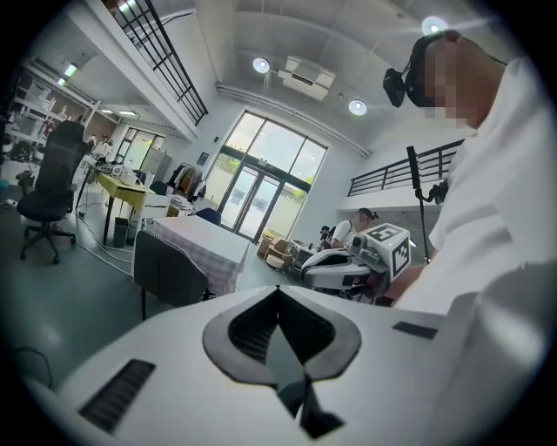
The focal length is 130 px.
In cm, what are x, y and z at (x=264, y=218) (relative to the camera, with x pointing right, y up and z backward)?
(-46.6, 19.6, -443.4)

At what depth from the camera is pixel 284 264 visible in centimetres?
325.0

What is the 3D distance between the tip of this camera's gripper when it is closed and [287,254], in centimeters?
329.6

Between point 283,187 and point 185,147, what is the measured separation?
3799 mm

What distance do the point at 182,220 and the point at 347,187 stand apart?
4972 mm

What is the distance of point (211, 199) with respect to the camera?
4.18 meters

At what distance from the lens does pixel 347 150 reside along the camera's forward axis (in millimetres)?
4352

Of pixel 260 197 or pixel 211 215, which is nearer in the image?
pixel 211 215

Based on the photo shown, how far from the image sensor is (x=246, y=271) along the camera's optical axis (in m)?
2.44

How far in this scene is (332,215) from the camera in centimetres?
438.6

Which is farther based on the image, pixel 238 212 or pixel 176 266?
pixel 238 212

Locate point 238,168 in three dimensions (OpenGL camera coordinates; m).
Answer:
(-1.366, 1.905, -4.222)

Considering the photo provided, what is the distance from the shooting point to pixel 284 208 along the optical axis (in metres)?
4.47

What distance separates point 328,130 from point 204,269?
17.274 feet

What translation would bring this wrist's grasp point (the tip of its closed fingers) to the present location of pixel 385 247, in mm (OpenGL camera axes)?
(181, 12, -81)

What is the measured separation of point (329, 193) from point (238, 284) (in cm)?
397.1

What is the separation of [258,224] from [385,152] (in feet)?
15.77

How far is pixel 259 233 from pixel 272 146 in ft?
10.29

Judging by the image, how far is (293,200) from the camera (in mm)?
4489

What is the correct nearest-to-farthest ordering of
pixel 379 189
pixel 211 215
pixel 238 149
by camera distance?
pixel 211 215 → pixel 379 189 → pixel 238 149

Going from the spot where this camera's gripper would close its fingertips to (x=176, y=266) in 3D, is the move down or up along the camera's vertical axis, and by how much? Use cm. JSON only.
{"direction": "down", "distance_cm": 13.2}

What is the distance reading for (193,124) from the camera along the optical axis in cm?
323.9

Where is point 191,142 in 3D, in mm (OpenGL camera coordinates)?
(-3023, 2875, -3717)

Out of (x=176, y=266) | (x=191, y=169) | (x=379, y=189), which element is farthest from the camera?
(x=191, y=169)

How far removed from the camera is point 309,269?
229mm

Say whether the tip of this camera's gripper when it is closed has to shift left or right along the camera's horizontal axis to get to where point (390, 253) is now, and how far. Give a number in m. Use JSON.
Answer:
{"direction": "right", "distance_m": 0.182}
